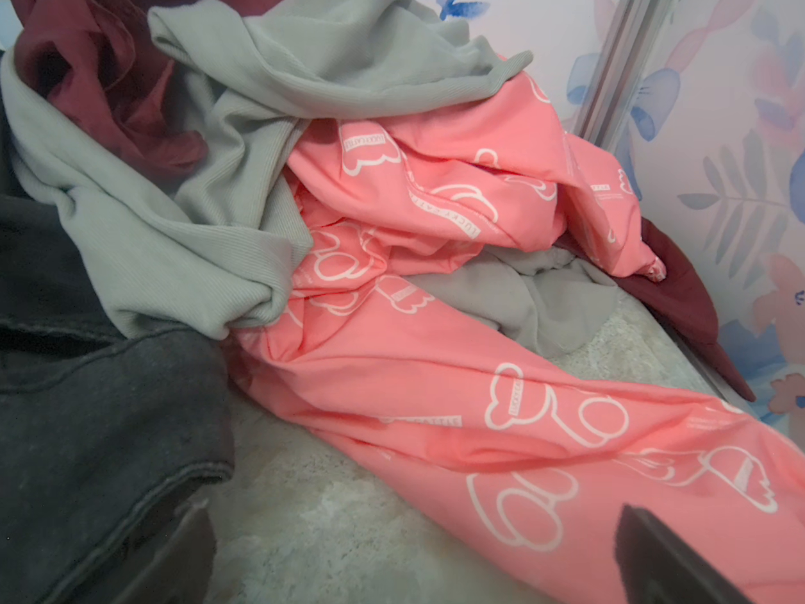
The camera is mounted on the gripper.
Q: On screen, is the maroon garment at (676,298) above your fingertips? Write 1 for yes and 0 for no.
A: 1
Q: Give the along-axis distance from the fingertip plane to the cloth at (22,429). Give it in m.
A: roughly 0.016 m
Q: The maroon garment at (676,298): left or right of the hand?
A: right
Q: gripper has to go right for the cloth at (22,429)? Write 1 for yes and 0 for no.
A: 0
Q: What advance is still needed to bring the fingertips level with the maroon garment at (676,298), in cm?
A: roughly 22.9 cm
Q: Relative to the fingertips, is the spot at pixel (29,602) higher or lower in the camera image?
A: lower
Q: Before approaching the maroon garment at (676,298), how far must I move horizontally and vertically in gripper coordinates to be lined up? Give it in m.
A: right by 0.205 m / down by 0.069 m
